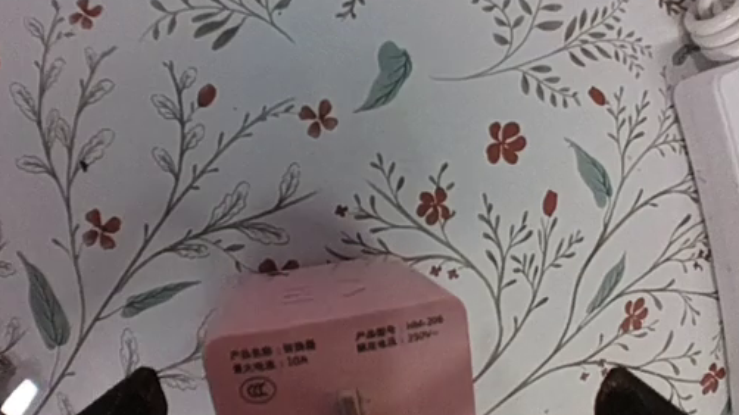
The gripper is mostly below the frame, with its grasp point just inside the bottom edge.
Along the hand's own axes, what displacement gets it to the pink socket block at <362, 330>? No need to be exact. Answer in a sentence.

Using the gripper's own axes, the move from the fingertips to the pink socket block at <362, 330> is 4mm left, 8mm up and 15mm forward.

